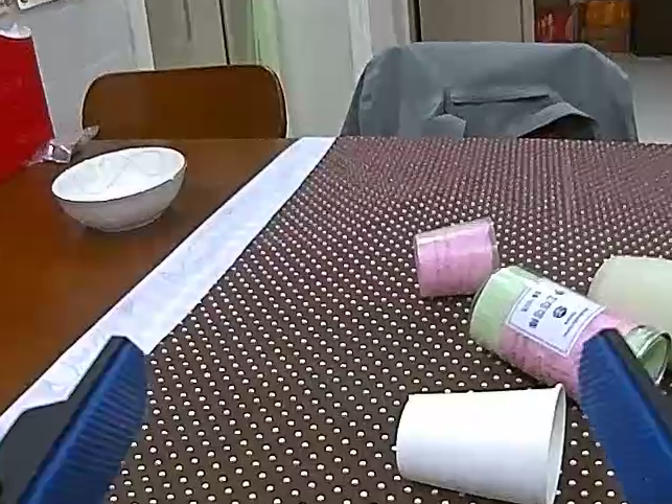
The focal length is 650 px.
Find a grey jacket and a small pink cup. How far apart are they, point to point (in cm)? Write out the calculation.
Grey jacket: pixel (491, 95), depth ≈ 110.5 cm
Small pink cup: pixel (457, 257), depth ≈ 51.6 cm
Difference in the image plane ≈ 25.5 cm
Depth difference = 110.5 - 51.6 = 58.9 cm
Total distance = √(difference in the image plane² + depth difference²) = √(25.5² + 58.9²) = 64.2 cm
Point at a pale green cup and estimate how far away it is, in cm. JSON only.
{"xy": [669, 315], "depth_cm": 39.0}
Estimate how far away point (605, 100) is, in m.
1.048
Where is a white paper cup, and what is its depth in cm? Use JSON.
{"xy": [481, 448], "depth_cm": 31.2}
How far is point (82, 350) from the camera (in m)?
0.492
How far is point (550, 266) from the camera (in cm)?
57.2
